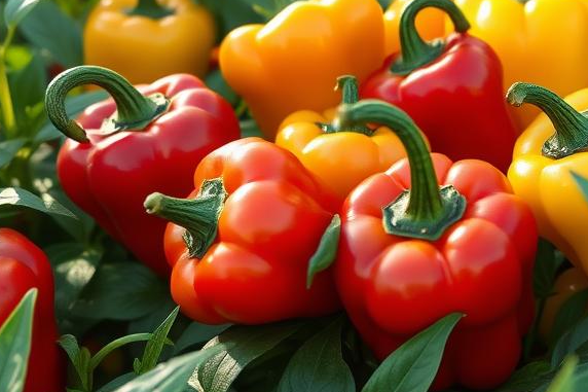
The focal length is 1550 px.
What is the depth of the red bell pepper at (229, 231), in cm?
63.3
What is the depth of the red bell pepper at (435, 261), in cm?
62.3
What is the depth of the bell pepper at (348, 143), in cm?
67.3
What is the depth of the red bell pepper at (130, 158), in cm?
68.5
